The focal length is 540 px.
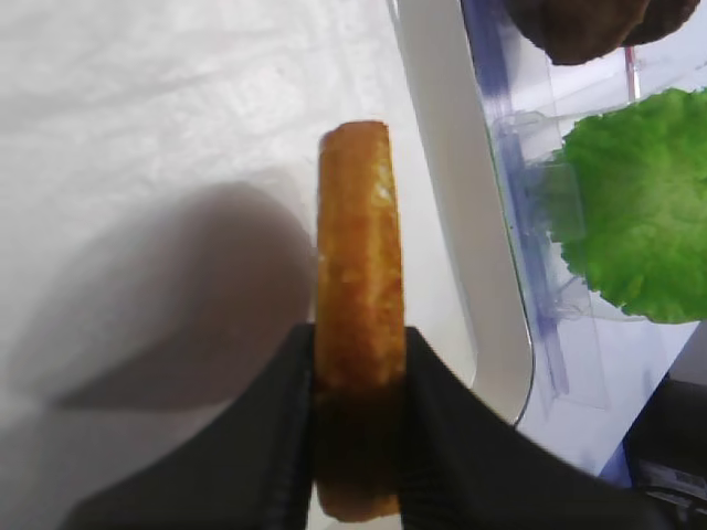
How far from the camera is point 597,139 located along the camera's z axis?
265 millimetres

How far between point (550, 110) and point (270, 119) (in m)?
0.15

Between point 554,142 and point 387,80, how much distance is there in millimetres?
102

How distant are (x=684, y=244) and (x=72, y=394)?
0.26 metres

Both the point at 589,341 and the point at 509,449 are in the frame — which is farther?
the point at 589,341

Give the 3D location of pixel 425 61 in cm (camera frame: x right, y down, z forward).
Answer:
(2.9, -7.3, 22.2)

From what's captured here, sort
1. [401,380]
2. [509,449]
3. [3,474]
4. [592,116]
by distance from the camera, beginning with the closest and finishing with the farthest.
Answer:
[509,449], [401,380], [3,474], [592,116]

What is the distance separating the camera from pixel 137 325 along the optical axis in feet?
0.50

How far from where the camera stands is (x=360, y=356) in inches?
3.65

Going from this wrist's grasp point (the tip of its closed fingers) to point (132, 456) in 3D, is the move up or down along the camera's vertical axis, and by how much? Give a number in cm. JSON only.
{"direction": "down", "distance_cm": 3.3}

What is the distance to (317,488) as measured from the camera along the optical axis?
0.10 metres

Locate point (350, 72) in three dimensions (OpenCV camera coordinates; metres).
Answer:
(-0.001, -0.063, 0.204)

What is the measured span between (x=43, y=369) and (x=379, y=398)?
0.311 ft

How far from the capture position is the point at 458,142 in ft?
0.75

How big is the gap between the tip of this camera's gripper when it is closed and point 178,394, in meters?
0.07

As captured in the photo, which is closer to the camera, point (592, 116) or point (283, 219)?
point (283, 219)

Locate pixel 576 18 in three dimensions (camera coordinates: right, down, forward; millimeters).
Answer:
(91, -92, 225)

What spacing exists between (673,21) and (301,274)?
19.2 centimetres

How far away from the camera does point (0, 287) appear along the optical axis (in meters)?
0.13

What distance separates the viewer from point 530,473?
0.06m

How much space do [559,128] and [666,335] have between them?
0.827 ft

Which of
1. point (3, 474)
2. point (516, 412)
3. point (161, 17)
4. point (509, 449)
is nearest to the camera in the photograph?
point (509, 449)

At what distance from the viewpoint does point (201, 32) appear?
165mm

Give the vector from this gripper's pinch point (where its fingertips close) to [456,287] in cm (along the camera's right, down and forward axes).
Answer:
(4.6, -0.6, 12.8)

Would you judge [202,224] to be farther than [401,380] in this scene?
Yes

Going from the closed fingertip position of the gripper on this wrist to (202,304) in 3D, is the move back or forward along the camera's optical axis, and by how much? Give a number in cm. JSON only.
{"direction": "forward", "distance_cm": 4.6}

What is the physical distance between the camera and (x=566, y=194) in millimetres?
271
